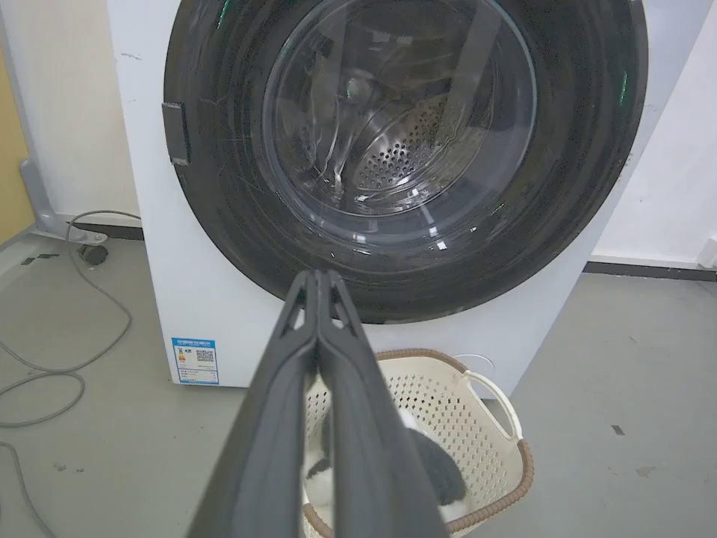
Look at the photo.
Measured in 3D, the distance from the door at [405, 143] to the spot at [529, 376] is 0.598 m.
Measured in 3D, the distance from the spot at [525, 211] to the spot at [177, 412] is 0.626 m.
Measured in 3D, the distance from the spot at [290, 77] to the spot at [633, 78] is 0.343 m.
Measured in 3D, the distance from the spot at [228, 206] to the spot at [478, 137] is 0.316 m.
In this photo, of the door at [405, 143] and the spot at [529, 376], the one closer to the camera is the door at [405, 143].
